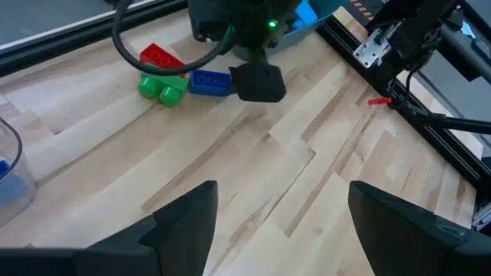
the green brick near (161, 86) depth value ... 15 in
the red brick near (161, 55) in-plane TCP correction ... left 6 in, up 2 in
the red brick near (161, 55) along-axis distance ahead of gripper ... 13 in
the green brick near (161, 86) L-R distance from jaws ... left 6 in
